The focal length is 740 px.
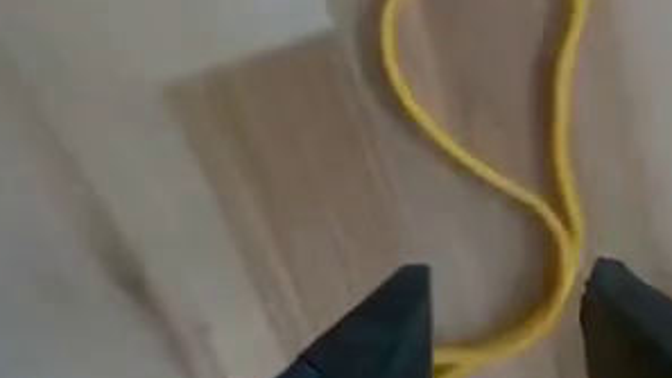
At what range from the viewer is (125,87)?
0.435 ft

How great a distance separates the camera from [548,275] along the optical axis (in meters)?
0.151

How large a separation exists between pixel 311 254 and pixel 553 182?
5.0 centimetres

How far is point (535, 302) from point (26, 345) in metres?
0.100

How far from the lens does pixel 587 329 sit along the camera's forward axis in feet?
0.315

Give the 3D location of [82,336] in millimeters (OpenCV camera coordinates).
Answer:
(-47, 28, 149)

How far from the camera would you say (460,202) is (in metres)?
0.144

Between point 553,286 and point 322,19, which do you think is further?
point 553,286

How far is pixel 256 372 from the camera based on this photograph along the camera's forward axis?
6.08 inches

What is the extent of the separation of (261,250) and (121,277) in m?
0.026

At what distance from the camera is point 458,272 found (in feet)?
0.491

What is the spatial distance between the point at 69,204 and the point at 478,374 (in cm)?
8.9

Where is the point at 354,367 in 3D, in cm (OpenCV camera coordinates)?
(0.2, 1.7, 7.1)

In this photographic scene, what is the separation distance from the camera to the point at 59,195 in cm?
13.9

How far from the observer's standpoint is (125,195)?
5.49 inches

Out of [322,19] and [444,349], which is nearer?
[322,19]

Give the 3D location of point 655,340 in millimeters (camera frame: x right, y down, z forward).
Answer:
(34, 16, 73)

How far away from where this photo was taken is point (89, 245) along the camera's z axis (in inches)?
5.61

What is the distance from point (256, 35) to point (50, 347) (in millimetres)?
72

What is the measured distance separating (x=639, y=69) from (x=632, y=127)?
0.48 inches
